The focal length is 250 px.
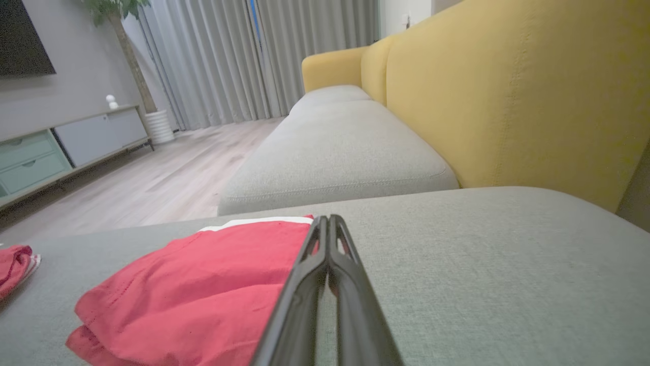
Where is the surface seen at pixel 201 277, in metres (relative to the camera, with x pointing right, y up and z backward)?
(-0.098, -0.059, -0.196)

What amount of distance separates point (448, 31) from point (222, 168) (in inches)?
64.38

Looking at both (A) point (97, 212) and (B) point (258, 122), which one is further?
(B) point (258, 122)

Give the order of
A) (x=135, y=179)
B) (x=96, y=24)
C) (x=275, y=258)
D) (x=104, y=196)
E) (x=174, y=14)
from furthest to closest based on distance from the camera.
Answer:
1. (x=174, y=14)
2. (x=96, y=24)
3. (x=135, y=179)
4. (x=104, y=196)
5. (x=275, y=258)

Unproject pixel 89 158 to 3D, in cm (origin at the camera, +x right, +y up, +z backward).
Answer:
(-190.6, 36.3, -195.8)

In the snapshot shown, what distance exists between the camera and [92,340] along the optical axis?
0.164 m

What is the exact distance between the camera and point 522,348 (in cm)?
16.6

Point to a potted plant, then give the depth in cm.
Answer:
(159, 126), 278.8 cm

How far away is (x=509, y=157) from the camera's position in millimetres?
459

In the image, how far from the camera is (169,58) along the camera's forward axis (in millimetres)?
3158

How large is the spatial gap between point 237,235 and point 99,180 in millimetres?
2509

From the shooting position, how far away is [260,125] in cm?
305.0

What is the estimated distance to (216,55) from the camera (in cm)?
314.1

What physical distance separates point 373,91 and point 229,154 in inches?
49.86

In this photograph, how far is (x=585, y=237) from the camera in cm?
25.9

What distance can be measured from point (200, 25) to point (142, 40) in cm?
74.5

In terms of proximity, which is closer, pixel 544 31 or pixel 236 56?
pixel 544 31

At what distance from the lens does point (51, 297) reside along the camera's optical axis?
26.9 cm

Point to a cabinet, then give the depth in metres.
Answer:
(96, 135), 2.029 metres
